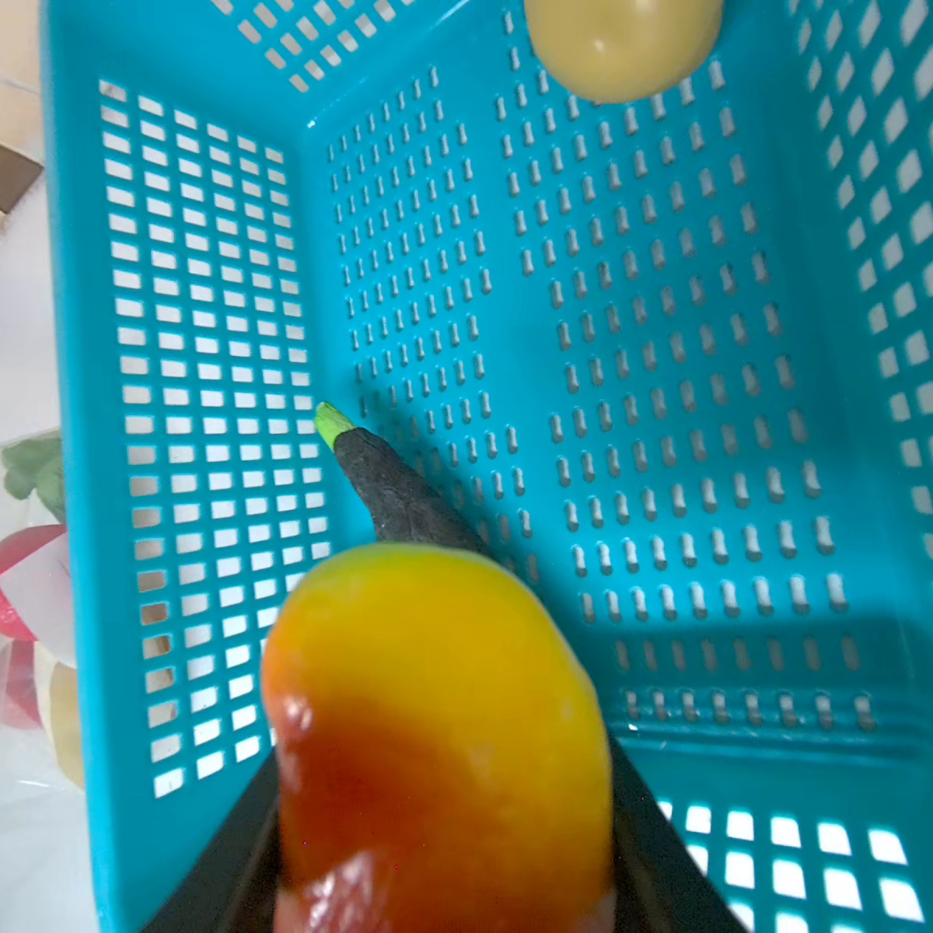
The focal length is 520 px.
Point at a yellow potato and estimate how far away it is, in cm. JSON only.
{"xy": [619, 50], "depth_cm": 14.9}
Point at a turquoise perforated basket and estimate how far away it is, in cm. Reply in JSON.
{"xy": [753, 332], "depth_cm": 16.0}
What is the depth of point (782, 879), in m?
0.13
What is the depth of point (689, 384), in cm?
17.0
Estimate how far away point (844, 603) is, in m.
0.15
